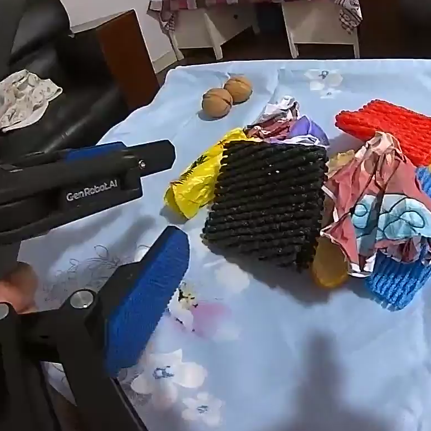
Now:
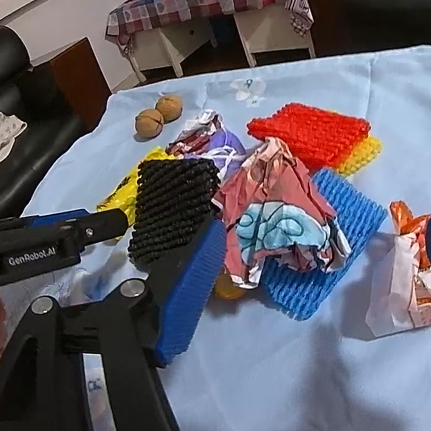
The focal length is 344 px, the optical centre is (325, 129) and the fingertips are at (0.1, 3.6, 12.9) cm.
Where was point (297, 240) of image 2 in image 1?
[420, 232]
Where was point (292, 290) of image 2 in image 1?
[389, 281]
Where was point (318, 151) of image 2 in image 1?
[414, 150]
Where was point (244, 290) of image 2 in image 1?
[350, 278]
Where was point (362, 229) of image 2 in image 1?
out of view
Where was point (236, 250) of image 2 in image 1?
[353, 239]
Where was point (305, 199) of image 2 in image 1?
[420, 194]
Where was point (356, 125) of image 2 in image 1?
out of view
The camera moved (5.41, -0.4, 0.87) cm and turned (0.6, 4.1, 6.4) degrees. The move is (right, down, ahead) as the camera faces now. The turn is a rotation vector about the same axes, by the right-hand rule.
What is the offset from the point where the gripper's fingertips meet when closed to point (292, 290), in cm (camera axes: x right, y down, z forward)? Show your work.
Same point in image 1: (389, 281)
Lens distortion: too large to triangulate
Depth by eye ~ 18.0 cm
Right of the camera ~ -1.9 cm
Down from the camera ~ 9.2 cm
From the fingertips = (right, down, depth) - fingertips = (-1.9, 9.2, 18.0) - (0.1, 3.6, 12.9) = (-2.0, 5.6, 5.1) cm
Would closing now pinch that exact spot? no
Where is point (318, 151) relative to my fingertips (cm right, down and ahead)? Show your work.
Same point in image 1: (414, 150)
Lens distortion: small
With the camera's turn undone = (414, 150) rotated by (-0.6, -4.1, -6.4) degrees = (390, 145)
Disparity in x = 390 - 318 = 72 px
Pixels from centre = 390 - 325 = 65 px
Depth = (focal length * move right - pixels from centre * move ahead) / disparity = (344 * 5.41 - 65 * 0.87) / 72 = (1861.04 - 56.55) / 72 = 1804.49 / 72 = 25.1 cm
Right of the camera = (x - centre x) * depth / focal length = (318 - 325) * 25.1 / 344 = -0.5 cm
Down from the camera = (y - centre y) * depth / focal length = (151 - 129) * 25.1 / 344 = 1.6 cm
From the fingertips = (right, down, depth) - fingertips = (-0.5, 1.6, 25.1) - (0.1, 3.6, 12.9) = (-0.6, -2.0, 12.2) cm
Would closing now pinch that exact spot? no
